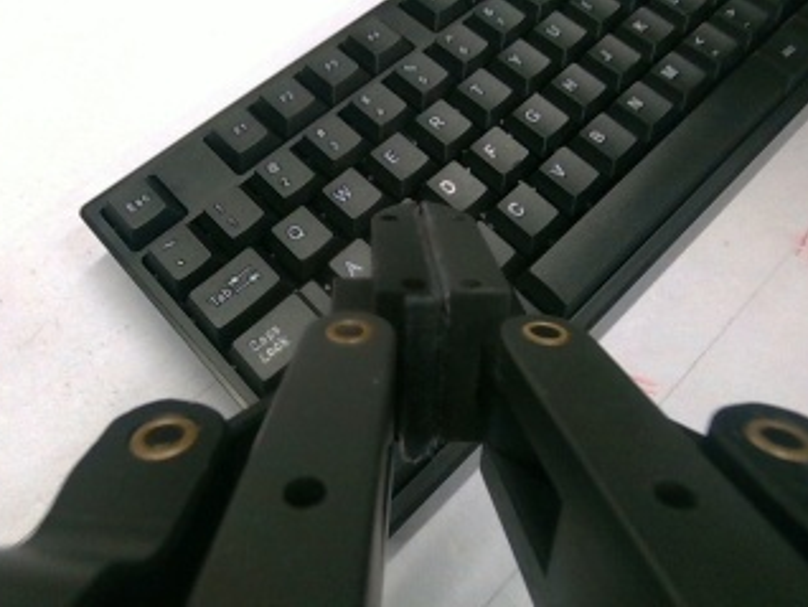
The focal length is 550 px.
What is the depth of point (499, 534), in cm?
14.0
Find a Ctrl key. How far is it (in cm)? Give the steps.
Pixel: (265, 346)
Opposite edges: (241, 375), (309, 307)
Apparent size = √((309 − 241)² + (375 − 307)²) = 96 px
Physical size ≈ 2.5 cm
Distance = focal length × physical size ÷ apparent size = 550 × 2.5 ÷ 96 = 14.3 cm
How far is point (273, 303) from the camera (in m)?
0.15
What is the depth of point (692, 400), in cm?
15.4
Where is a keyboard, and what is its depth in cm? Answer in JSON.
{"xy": [562, 115], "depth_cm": 17.0}
